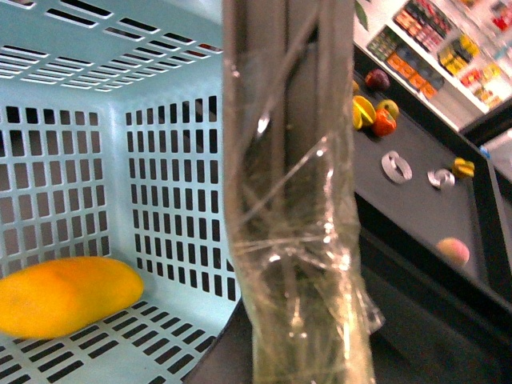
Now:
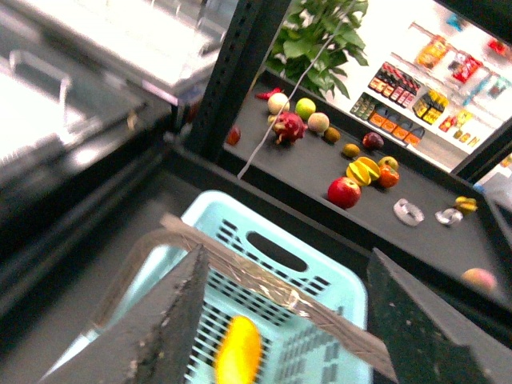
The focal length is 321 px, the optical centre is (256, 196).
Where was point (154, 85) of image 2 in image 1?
out of view
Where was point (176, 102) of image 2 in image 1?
out of view
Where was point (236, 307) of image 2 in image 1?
hidden
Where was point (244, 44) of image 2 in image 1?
out of view
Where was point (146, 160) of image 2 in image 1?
hidden
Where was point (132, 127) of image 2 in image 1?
out of view
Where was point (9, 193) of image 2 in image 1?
out of view
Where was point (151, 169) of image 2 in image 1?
hidden
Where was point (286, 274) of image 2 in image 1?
hidden
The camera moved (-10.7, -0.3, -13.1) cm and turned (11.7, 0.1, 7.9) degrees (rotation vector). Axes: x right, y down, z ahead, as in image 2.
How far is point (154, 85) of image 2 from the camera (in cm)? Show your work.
In image 1: out of view, so can't triangulate
Estimated depth ≈ 70.8 cm
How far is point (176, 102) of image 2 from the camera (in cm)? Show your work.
In image 1: out of view, so can't triangulate
Estimated depth ≈ 69.9 cm
